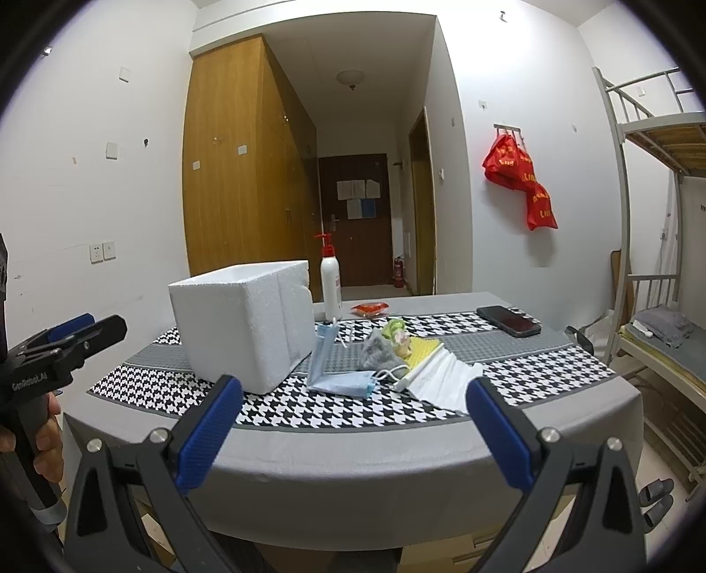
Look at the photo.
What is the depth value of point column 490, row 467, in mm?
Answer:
Estimated at 210 mm.
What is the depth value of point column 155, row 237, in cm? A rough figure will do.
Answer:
Approximately 128 cm.
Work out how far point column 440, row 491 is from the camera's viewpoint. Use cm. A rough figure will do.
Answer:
21 cm.
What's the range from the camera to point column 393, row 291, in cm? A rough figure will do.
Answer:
Around 379 cm.
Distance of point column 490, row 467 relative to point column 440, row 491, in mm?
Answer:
About 57 mm.
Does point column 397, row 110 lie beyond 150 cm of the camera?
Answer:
Yes
